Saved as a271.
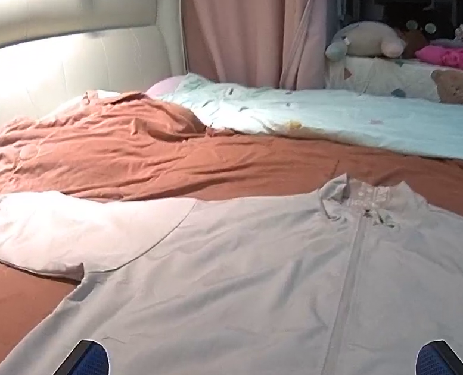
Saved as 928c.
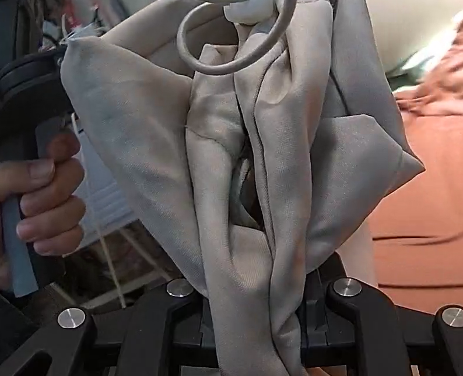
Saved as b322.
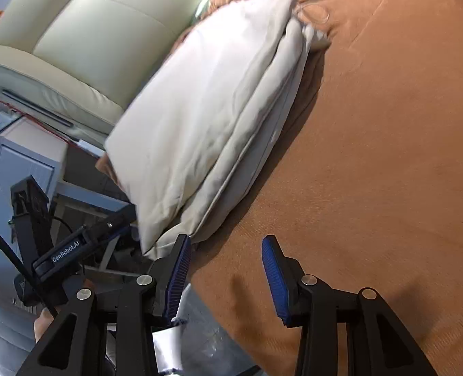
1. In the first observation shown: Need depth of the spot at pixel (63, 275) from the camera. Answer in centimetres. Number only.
56.6
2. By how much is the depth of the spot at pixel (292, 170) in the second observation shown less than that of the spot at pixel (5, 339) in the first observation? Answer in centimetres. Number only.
33.6
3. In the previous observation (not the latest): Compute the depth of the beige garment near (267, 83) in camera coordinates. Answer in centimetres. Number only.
8.5
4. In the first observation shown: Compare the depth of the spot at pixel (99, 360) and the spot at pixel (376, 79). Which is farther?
spot at pixel (376, 79)
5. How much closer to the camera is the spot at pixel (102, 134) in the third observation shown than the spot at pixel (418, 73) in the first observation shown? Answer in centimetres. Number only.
96.3
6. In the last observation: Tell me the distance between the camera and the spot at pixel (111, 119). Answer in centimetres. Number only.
48.2
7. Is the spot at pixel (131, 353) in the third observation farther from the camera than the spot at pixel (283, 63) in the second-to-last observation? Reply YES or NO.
NO
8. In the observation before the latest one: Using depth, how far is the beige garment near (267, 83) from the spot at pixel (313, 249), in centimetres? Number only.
4.3
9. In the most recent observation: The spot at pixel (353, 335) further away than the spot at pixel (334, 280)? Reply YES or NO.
NO
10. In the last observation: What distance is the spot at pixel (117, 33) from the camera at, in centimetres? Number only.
38.2
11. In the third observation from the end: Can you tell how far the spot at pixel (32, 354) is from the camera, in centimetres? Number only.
39.5
